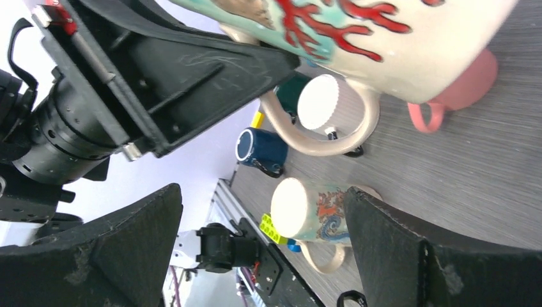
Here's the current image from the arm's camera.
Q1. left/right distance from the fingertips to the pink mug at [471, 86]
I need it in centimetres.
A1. Roughly 22.5 centimetres to the right for the pink mug at [471, 86].

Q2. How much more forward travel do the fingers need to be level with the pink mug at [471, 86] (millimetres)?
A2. Approx. 167 millimetres.

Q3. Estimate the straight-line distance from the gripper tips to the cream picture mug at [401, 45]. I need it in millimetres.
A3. roughly 93 millimetres

